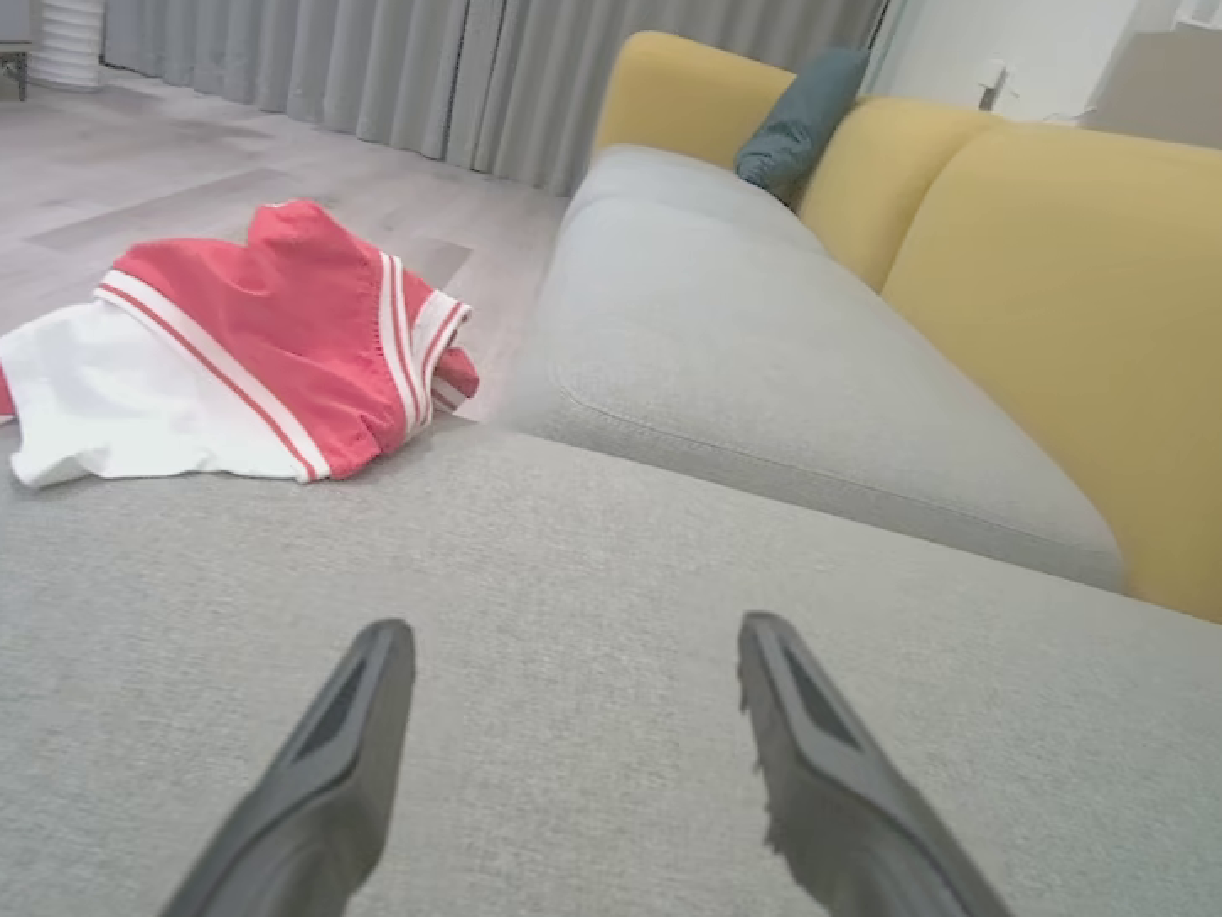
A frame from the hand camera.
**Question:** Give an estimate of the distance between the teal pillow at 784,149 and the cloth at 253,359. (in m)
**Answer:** 2.287

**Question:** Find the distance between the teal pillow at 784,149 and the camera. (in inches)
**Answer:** 89.3

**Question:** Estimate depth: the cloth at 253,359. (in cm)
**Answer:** 39.2

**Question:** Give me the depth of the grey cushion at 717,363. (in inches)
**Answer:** 29.3

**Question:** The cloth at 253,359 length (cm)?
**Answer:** 22.9

